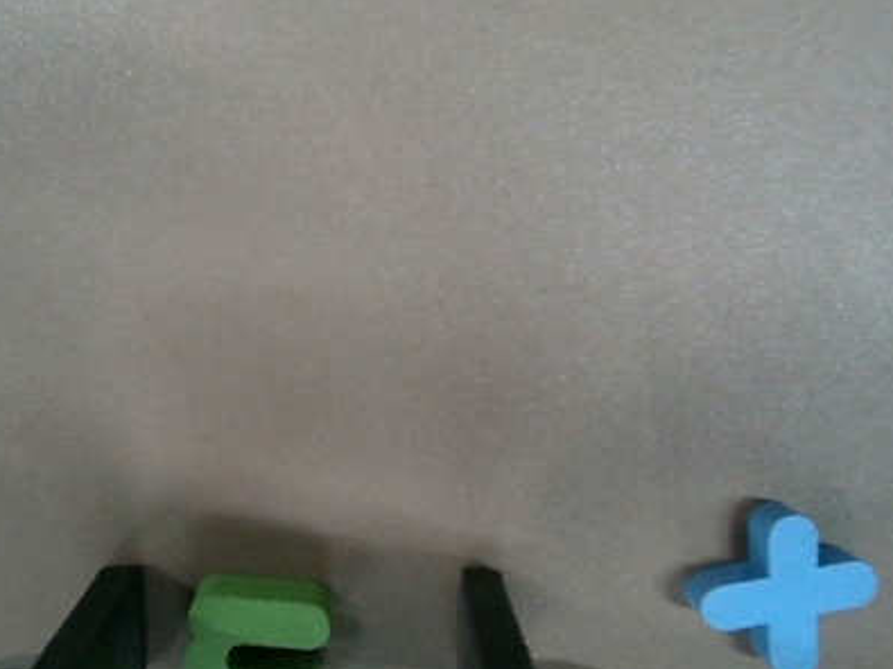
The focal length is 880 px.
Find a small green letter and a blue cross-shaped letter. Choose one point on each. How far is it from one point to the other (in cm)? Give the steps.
Small green letter: pixel (261, 629), depth ≈ 14.6 cm
Blue cross-shaped letter: pixel (796, 579), depth ≈ 14.6 cm
Offset in the image plane ≈ 9.0 cm
Depth offset = 14.6 - 14.6 = 0.0 cm
Total distance = √(offset in the image plane² + depth offset²) = √(9.0² + 0.0²) = 9.0 cm
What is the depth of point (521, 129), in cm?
14.0
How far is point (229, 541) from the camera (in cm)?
15.1
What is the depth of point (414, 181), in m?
0.142
